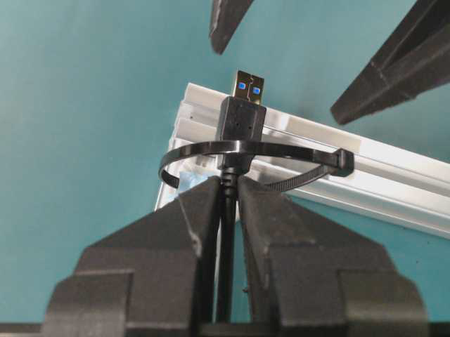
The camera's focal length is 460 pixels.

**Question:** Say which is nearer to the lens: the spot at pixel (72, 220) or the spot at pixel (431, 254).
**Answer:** spot at pixel (72, 220)

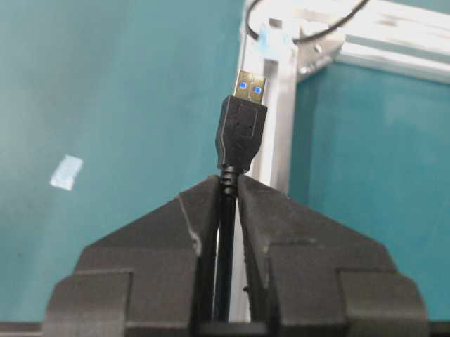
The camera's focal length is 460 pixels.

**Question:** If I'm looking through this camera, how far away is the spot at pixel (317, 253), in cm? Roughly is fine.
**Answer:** 8

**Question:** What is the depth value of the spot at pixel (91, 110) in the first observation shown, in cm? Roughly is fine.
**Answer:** 22

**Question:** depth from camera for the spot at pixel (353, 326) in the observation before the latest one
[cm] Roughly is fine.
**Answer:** 7

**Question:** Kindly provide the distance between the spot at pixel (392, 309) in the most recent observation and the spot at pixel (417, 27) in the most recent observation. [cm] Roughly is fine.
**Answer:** 25

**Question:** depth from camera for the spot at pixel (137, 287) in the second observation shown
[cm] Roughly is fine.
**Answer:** 7

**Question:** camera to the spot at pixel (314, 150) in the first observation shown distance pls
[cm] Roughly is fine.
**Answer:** 14

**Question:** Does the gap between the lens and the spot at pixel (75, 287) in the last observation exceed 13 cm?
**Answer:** Nope.

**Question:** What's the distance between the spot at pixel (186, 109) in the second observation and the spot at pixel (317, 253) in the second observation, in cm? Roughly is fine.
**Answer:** 19

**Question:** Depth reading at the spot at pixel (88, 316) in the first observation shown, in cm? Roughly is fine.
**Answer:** 7

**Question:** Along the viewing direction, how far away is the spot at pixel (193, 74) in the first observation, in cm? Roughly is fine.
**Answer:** 24

